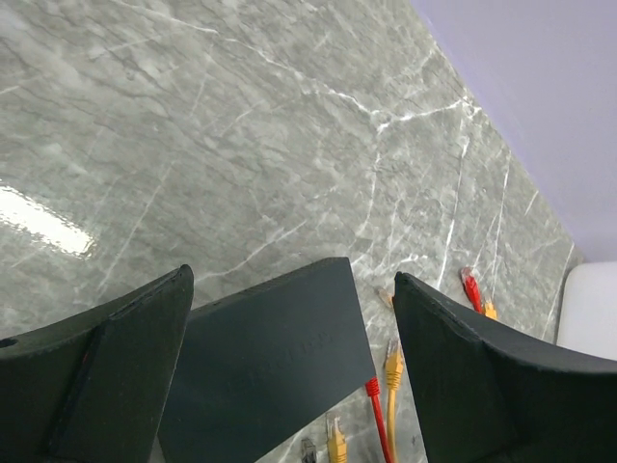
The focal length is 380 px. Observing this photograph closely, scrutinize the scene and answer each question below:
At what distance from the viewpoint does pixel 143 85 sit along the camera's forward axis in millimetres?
233

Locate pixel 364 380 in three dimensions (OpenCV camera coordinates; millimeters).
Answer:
(45, 113, 290)

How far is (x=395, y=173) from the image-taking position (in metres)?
0.369

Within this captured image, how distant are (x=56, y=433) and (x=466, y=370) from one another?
84 mm

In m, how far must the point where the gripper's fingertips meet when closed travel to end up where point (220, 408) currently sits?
0.120

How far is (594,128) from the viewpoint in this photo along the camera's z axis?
17.58 inches

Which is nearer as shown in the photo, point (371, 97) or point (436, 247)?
point (371, 97)

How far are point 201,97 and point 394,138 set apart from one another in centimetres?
19.6

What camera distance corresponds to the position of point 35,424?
0.214 feet

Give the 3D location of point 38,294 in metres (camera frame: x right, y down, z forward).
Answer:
(-0.140, 0.031, 0.194)

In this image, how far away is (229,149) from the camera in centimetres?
26.5

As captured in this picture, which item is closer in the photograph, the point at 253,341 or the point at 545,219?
the point at 253,341

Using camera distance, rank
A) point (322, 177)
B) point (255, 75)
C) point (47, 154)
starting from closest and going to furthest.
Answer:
point (47, 154), point (255, 75), point (322, 177)

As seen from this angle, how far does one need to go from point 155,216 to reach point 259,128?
102 mm

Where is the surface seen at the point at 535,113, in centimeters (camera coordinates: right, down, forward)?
(28.2, -14.9, 46.1)

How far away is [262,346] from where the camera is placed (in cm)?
24.1

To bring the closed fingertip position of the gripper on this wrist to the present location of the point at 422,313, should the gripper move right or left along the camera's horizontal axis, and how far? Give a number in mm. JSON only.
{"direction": "right", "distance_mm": 41}

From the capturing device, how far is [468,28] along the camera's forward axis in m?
0.406

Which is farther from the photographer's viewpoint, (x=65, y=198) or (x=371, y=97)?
(x=371, y=97)

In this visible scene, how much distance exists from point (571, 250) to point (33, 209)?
72.1 cm

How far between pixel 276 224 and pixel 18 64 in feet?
0.575

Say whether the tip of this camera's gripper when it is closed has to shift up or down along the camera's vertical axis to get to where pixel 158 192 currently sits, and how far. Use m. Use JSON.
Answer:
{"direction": "up", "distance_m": 0.043}

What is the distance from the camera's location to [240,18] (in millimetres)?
278

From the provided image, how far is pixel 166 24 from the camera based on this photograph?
244mm

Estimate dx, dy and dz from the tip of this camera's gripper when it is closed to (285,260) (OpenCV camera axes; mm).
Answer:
(-10, 3, 137)

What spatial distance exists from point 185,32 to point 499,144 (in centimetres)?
42.0

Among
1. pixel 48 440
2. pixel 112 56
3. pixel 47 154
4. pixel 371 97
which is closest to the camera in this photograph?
pixel 48 440
